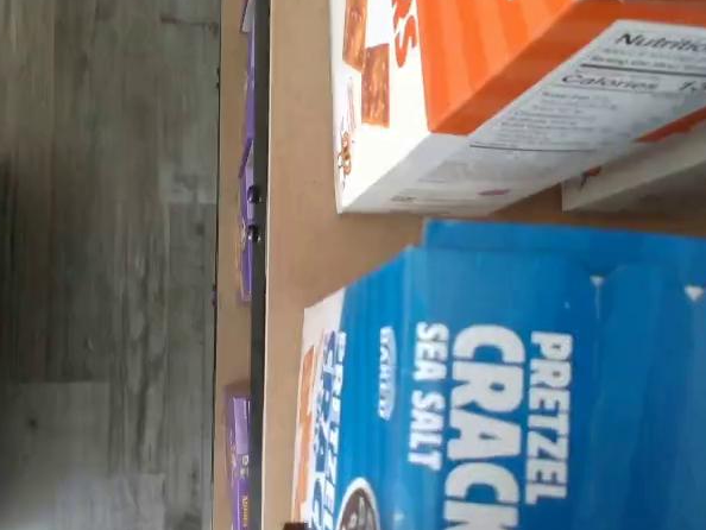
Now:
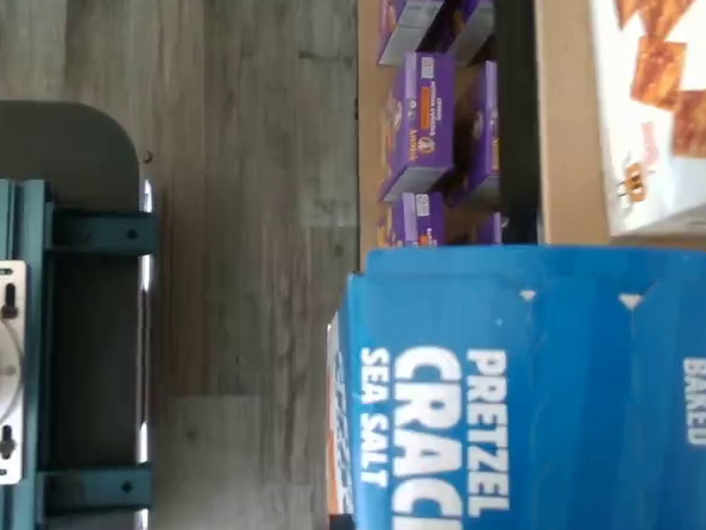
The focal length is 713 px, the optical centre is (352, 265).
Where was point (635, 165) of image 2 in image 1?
[345, 134]
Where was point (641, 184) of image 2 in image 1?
[348, 155]
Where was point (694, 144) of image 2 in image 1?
[372, 108]
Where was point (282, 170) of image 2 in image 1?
[139, 142]
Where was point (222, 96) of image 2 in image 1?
[74, 60]
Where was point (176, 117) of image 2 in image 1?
[21, 81]
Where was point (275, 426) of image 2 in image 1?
[126, 413]
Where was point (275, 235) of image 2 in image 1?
[130, 211]
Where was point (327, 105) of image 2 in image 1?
[190, 74]
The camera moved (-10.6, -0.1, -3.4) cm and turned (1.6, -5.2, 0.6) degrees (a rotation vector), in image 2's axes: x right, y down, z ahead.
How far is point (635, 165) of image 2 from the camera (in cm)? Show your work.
Same point in image 1: (345, 134)
Lens distortion: small
Corrected for the turn = (345, 134) rotated by (-1.6, 5.2, -0.6) degrees = (408, 154)
Parallax in x = 408 - 635 = -227 px
Pixels from centre = 408 - 352 = 56 px
Depth = (focal length × move right - pixels from centre × move ahead) / parallax = (713 × (-10.6) - 56 × (-3.4)) / (-227) = (-7557.8 - (-190.4)) / (-227) = -7367.4 / (-227) = 32.5 cm
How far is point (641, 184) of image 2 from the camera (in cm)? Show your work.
Same point in image 1: (348, 155)
Lens distortion: small
Corrected for the turn = (348, 155) rotated by (-1.6, 5.2, -0.6) degrees = (412, 175)
Parallax in x = 412 - 641 = -229 px
Pixels from centre = 412 - 352 = 60 px
Depth = (focal length × move right - pixels from centre × move ahead) / parallax = (713 × (-10.6) - 60 × (-3.4)) / (-229) = (-7557.8 - (-204)) / (-229) = -7353.8 / (-229) = 32.1 cm
